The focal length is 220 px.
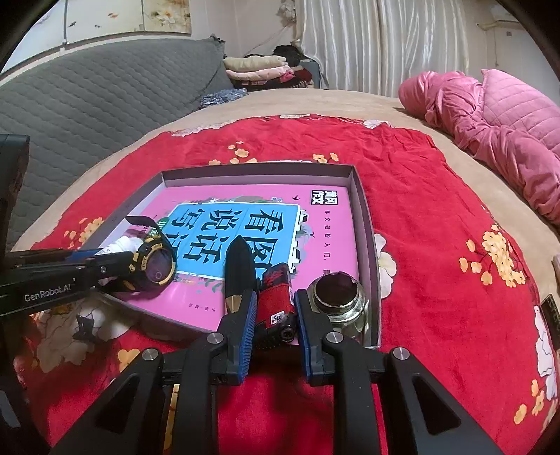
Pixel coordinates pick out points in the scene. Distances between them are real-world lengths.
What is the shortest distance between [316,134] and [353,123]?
0.14 m

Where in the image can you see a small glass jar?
[339, 300]

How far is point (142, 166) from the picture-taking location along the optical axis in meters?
0.43

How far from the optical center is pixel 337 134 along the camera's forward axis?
441mm

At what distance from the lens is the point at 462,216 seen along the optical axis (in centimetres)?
21.9

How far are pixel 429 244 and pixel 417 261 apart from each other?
3.6 centimetres

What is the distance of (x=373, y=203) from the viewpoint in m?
0.25

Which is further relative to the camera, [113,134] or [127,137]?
[127,137]

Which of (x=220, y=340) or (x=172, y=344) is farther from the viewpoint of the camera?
(x=172, y=344)

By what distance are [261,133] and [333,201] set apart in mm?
286

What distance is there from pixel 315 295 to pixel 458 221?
0.24 meters

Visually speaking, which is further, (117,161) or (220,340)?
(117,161)

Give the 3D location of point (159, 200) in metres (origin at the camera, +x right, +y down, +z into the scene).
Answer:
(-0.186, -0.044, 0.297)

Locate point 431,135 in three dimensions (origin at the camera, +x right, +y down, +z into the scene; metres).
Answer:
(0.480, -0.300, 0.521)

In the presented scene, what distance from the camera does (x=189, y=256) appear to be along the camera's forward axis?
0.20 meters

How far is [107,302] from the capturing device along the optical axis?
0.14 m

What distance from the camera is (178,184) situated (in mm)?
320

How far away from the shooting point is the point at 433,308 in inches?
5.31
